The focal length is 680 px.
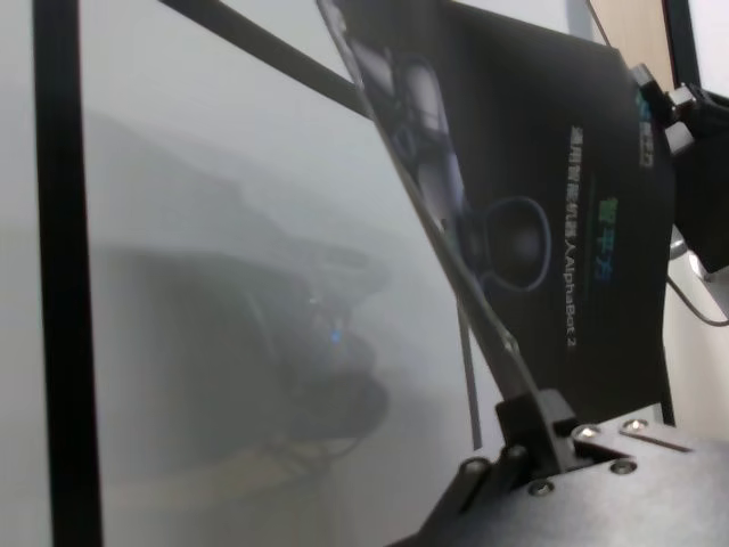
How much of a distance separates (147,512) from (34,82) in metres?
0.136

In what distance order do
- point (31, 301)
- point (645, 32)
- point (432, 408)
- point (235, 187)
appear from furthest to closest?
point (645, 32), point (432, 408), point (235, 187), point (31, 301)

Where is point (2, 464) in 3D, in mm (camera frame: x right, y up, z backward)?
(-98, -47, -183)

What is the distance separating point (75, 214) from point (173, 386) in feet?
0.217

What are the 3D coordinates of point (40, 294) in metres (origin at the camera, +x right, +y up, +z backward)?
(-0.095, -0.002, -0.198)

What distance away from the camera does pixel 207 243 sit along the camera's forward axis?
26.0 centimetres

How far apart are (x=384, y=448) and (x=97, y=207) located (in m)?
0.202

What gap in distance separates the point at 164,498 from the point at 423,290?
0.763ft

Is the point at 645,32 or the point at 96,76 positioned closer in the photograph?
the point at 96,76

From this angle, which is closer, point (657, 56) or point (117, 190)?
point (117, 190)

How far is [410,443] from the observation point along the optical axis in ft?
1.267

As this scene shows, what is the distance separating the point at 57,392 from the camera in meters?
0.199

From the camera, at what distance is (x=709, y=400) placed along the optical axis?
166.4 cm

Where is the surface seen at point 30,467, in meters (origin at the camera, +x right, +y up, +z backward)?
(-0.094, -0.050, -0.189)

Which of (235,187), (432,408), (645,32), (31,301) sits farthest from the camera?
(645,32)

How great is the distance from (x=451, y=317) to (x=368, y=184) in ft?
0.421

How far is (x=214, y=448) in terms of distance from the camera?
0.824 ft

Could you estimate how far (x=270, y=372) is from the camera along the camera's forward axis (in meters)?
0.284

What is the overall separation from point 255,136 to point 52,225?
4.30 inches

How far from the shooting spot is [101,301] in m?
0.216

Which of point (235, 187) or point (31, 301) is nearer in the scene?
point (31, 301)

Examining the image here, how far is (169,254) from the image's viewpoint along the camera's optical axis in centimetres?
24.3

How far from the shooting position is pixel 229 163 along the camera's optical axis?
0.276 m
